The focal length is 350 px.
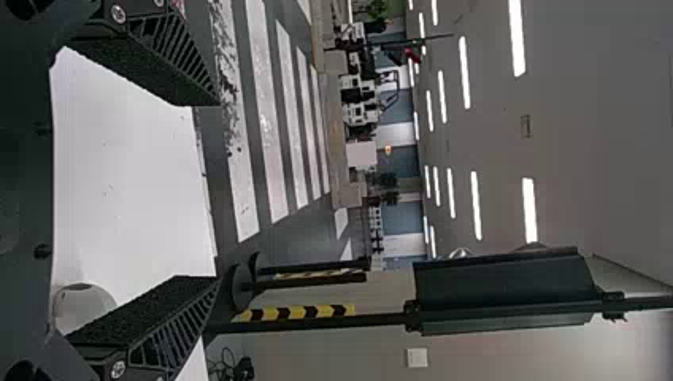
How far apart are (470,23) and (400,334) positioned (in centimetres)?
531.9

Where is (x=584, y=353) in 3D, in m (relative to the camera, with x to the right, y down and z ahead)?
(1.495, 1.012, 2.102)

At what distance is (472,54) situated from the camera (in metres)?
5.74

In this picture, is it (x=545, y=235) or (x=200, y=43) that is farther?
(x=545, y=235)

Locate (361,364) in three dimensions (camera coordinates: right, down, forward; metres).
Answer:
(0.128, 1.169, 2.287)

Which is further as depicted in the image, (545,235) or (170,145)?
(545,235)

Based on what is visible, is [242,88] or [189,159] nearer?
[189,159]

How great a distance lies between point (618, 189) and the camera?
8.008 feet

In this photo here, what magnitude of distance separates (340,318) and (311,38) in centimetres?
579.1

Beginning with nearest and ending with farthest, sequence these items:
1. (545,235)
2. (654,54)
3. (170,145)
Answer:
(170,145) → (654,54) → (545,235)

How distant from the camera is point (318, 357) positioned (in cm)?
232.8

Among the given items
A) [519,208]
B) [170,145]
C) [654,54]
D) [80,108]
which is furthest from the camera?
[519,208]

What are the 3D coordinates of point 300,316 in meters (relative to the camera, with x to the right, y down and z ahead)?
(-0.272, 0.845, 2.276)

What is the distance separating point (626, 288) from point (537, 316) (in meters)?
1.17

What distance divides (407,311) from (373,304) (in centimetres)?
99.9

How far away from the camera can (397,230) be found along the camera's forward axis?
12.43 meters

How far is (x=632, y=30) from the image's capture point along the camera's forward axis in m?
2.20

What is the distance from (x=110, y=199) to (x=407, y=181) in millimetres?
12068

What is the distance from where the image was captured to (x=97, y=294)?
34.4cm

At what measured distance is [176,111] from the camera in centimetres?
57.7

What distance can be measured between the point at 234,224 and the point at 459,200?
20.808ft

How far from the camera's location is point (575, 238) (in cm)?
305.1

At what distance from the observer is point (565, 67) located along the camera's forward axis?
2954 millimetres
